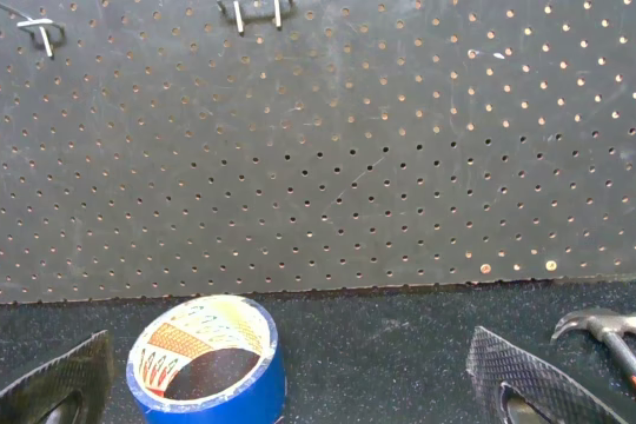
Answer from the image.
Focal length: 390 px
(1) For a narrow frame that holds only half the photo, right or left, which half should go in so the tape roll is included?
Solution: left
(2) Where, left or right, would the tape roll be in a left-right mirrored copy of the picture?
Solution: right
